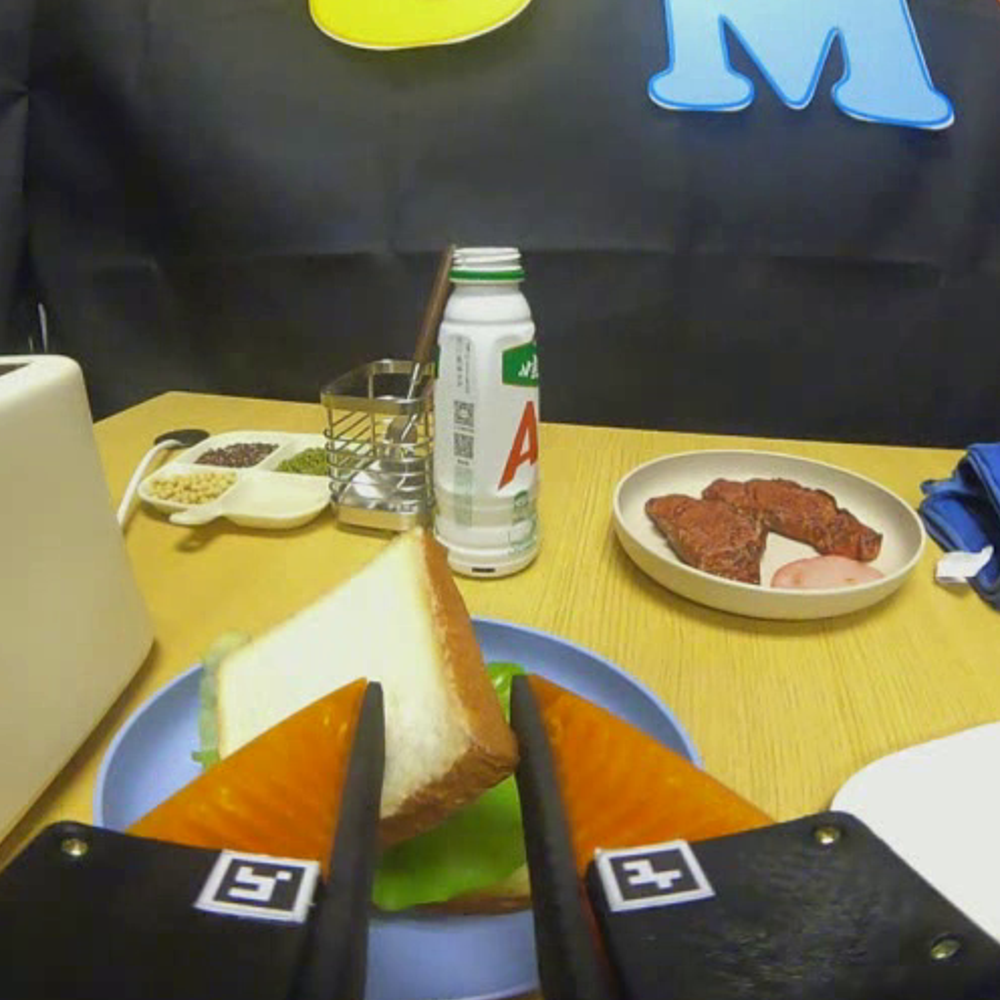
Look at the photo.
[INFO] the bottle breadth: 2.2 inches
[INFO] deeper object, the blue plate vs the bottle: the bottle
